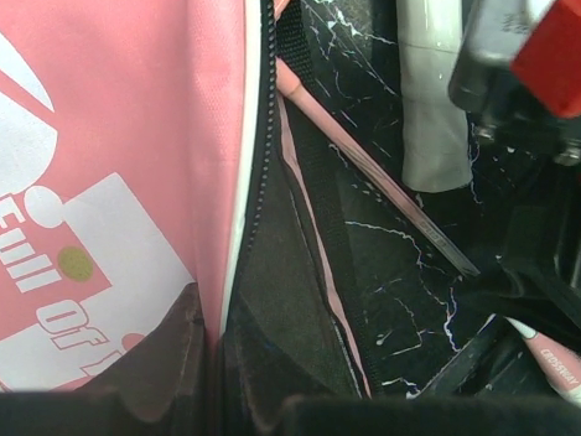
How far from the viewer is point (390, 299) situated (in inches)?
11.59

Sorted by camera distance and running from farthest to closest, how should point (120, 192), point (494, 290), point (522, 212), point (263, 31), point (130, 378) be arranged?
point (494, 290) → point (120, 192) → point (522, 212) → point (263, 31) → point (130, 378)

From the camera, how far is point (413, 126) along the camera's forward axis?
249 mm

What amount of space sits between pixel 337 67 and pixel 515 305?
0.13 meters

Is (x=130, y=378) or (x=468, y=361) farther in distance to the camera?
(x=468, y=361)

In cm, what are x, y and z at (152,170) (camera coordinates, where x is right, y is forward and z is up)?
(-5.1, 19.6, 1.8)

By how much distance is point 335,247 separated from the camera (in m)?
0.27

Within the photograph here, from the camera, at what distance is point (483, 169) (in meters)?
0.29

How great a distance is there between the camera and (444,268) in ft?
0.98

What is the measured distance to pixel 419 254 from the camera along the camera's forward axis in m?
0.29

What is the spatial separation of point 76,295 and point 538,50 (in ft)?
0.59

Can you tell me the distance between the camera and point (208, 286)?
11.0 cm

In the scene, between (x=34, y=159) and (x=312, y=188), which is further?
(x=312, y=188)

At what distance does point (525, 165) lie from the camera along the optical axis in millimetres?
297

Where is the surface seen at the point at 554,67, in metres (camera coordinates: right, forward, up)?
(0.058, 0.127, 0.033)

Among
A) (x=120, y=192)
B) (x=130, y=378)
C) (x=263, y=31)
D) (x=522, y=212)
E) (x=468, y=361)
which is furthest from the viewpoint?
(x=468, y=361)

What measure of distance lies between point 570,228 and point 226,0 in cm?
12.7

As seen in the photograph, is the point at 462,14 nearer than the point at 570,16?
No

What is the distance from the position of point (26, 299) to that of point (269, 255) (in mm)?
108

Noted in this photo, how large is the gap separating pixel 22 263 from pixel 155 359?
14.4cm

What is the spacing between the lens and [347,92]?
0.828 feet

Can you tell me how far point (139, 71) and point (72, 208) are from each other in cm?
6.0

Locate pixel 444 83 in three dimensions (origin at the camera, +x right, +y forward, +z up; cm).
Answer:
(6.4, 23.9, 5.7)
